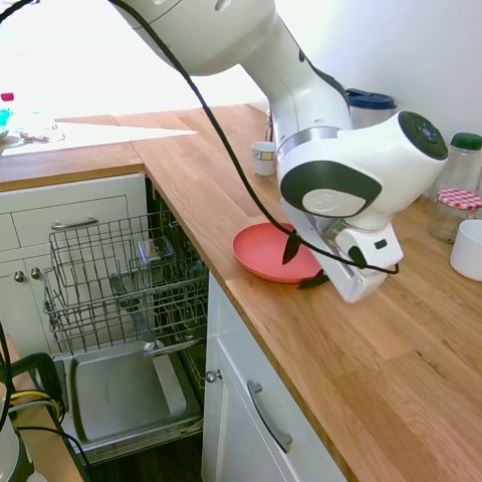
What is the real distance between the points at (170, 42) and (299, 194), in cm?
22.1
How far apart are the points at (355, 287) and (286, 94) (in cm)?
27.9
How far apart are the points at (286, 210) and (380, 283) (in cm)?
18.2
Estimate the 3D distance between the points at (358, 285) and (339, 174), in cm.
19.6
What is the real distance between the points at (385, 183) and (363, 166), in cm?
3.7
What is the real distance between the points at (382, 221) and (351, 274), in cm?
9.8
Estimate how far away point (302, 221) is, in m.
0.61
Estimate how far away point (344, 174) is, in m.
0.41
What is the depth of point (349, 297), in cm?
56.2
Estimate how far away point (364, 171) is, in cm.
41.4
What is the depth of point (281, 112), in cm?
48.0
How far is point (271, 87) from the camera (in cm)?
45.9
